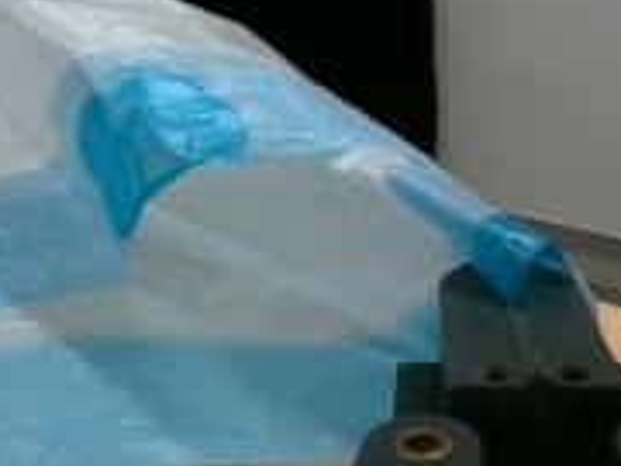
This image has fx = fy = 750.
Work out how far pixel (208,8) is from the camera's viewpoint. A rough figure will do.
Answer:
62 inches
distance camera pixel (512,188)
A rough figure will do.
Answer:
78 inches
Under 4.4 inches from the camera, pixel (453,333)?
Answer:
yep
What's the depth to pixel (488,436)? A rough figure will do.
Answer:
3 inches
camera to pixel (570,101) longer than camera to pixel (495,226)?
Answer:
yep
please estimate depth for pixel (574,295)
A rough figure will do.
Answer:
4 inches
need distance pixel (570,101) to pixel (453,333)
A rough figure will do.
Answer:
73 inches
